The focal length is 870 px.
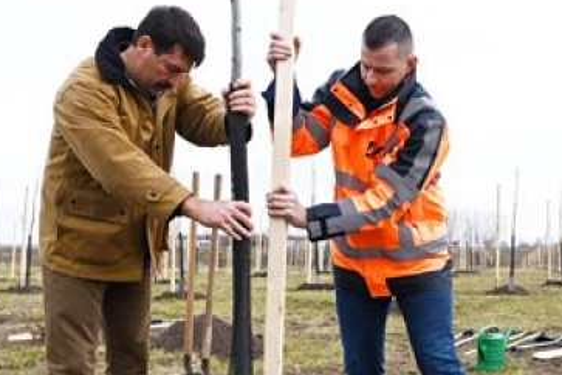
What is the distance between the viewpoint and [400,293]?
3.75m

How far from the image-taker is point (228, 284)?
2910 centimetres

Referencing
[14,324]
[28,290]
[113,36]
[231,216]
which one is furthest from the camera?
[28,290]

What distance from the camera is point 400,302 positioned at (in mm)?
3702

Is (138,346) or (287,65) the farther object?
(138,346)

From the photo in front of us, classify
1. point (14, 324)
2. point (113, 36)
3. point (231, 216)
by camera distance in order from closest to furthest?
point (231, 216) < point (113, 36) < point (14, 324)

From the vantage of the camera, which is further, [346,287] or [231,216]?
[346,287]

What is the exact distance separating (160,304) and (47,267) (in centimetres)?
1623

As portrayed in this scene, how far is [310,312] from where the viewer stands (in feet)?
56.3

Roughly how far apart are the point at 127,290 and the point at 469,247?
41049 mm

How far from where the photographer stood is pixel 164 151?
161 inches

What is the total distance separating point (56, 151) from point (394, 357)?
704 cm

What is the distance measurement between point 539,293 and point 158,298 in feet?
33.6

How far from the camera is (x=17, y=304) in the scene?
20149mm

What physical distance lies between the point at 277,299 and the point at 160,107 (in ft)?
3.67

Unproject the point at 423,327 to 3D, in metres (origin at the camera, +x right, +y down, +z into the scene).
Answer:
(0.62, 0.61, 3.73)

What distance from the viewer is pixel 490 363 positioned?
29.2 ft

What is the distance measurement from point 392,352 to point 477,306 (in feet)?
29.8

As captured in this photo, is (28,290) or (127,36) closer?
(127,36)

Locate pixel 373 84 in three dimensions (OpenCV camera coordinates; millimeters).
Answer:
(400, -443, 3732)

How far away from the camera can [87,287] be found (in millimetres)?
3797

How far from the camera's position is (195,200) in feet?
11.0

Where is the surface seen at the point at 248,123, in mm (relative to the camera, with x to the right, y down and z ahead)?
(-124, -252, 3454)
